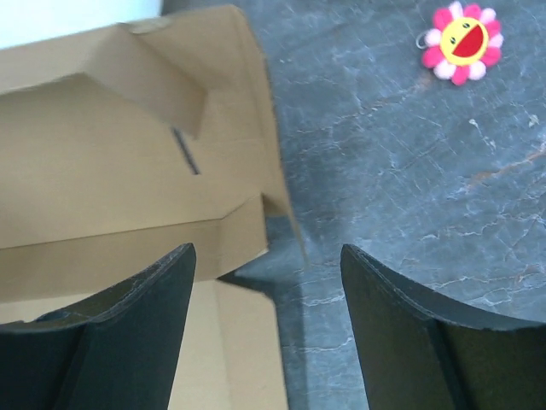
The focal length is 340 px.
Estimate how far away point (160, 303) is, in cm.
10.5
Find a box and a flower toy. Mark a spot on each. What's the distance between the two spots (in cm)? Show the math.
Box: at (139, 144), depth ≈ 24.5 cm
Flower toy: at (465, 38), depth ≈ 28.1 cm
Difference across the image ≈ 28.0 cm
Depth difference = 28.1 - 24.5 = 3.6 cm
Straight-line distance = √(difference across the image² + depth difference²) = √(28.0² + 3.6²) = 28.2 cm
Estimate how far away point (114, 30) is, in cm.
16.6
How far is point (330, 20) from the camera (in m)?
0.325
